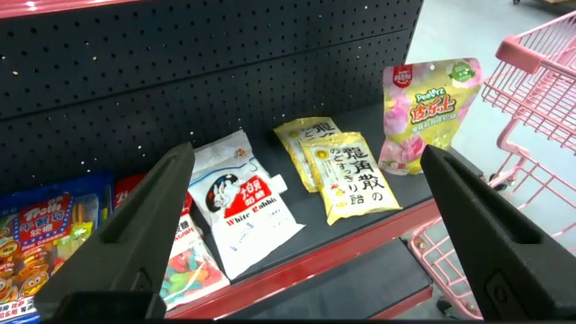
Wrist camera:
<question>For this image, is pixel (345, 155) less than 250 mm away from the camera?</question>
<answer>nope</answer>
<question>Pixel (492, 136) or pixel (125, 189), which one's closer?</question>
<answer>pixel (125, 189)</answer>
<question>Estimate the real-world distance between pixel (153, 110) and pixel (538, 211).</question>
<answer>1387 mm</answer>
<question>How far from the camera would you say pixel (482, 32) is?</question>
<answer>2468 mm</answer>
